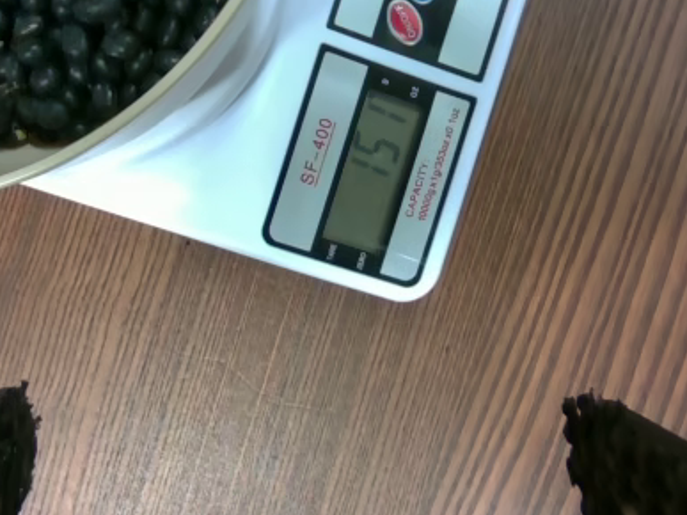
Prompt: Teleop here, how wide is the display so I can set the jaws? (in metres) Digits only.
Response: 0.020

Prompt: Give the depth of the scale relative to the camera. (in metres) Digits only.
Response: 0.188

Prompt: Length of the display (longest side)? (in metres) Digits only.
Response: 0.051

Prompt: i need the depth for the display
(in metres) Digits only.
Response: 0.191

